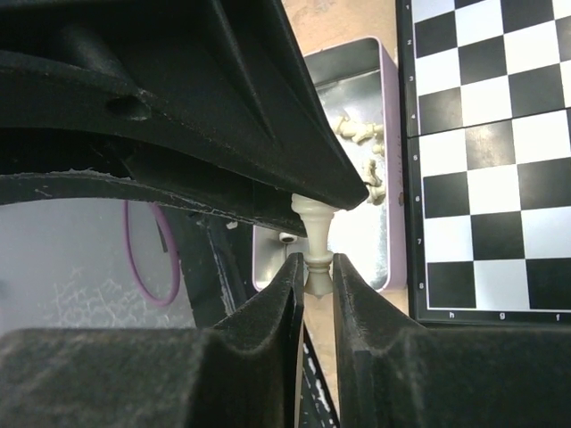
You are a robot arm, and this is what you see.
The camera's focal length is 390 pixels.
[request] Is the arm lined up on the white pawn at (x=317, y=213), give or take 5 centimetres? Yes or no?
[reply] yes
[request] Ignoring left-right and up-down, how far ahead of the fingers along the tool axis is the chessboard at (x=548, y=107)? I need it in centimetres. Roughly is fine. Tell me briefly.
[reply] Something like 13 centimetres.
[request] Would lining up on the chessboard mean heading right? Yes or no?
[reply] yes
